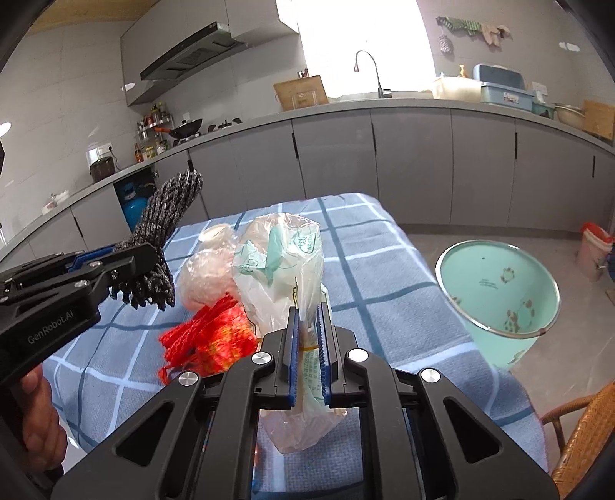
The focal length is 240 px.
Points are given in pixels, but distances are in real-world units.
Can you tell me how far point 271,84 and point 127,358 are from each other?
1.939 m

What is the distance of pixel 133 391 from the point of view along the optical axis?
0.633 feet

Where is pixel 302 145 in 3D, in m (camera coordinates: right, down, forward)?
(-0.010, -0.582, 1.202)

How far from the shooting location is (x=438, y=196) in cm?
111.3

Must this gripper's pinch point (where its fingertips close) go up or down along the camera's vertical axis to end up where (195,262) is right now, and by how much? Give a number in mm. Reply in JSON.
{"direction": "up", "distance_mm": 26}

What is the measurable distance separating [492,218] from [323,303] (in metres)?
1.435

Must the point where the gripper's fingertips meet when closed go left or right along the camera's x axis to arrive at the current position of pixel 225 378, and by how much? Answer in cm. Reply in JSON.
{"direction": "left", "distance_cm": 2.7}

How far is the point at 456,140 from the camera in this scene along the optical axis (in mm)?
917

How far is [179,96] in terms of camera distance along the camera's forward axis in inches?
68.31

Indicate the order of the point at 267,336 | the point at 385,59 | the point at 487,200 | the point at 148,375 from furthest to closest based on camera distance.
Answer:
the point at 385,59 → the point at 487,200 → the point at 148,375 → the point at 267,336

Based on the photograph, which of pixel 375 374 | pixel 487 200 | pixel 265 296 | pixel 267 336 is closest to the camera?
pixel 375 374

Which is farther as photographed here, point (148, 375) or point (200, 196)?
point (200, 196)

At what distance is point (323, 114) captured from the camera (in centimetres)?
107.6

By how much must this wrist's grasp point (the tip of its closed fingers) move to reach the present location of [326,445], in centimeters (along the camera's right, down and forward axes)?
(1.6, 11.5, 1.1)

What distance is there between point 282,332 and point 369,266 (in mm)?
258

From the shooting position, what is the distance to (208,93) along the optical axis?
166.5 centimetres

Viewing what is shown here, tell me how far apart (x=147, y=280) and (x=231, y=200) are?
1510 millimetres

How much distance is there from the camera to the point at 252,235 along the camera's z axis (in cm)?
16.3

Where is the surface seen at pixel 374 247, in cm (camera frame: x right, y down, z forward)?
(11.2, -0.8, 37.2)

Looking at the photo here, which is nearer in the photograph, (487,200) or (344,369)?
(344,369)

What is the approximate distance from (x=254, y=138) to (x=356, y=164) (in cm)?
61.0

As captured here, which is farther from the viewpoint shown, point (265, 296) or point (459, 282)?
point (459, 282)

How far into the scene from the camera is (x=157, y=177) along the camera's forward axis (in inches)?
64.06

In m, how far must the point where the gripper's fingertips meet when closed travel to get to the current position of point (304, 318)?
0.013

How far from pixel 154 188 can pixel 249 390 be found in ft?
7.373

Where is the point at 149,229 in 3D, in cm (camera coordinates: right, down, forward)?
(-10.8, -1.6, 14.0)

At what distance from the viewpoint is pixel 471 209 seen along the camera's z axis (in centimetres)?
107.5
